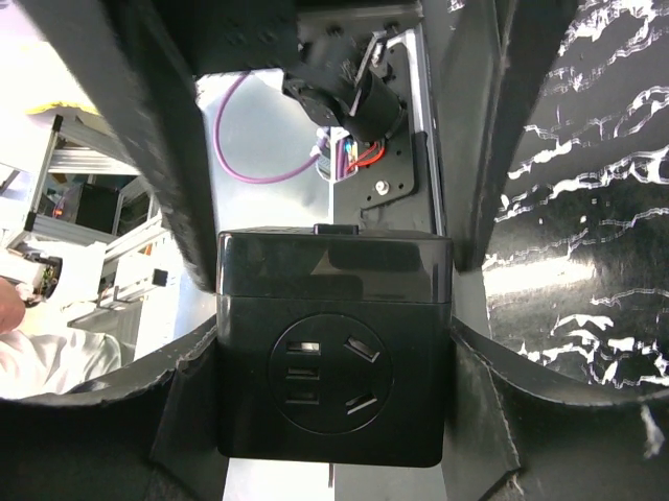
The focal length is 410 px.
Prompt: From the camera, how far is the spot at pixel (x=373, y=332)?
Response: 10 centimeters.

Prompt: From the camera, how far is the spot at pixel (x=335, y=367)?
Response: 10 centimeters.

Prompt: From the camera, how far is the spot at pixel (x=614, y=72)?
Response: 32 centimeters.

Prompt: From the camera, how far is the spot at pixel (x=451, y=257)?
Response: 10 centimeters.

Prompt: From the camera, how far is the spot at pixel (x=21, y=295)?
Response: 83 centimeters.

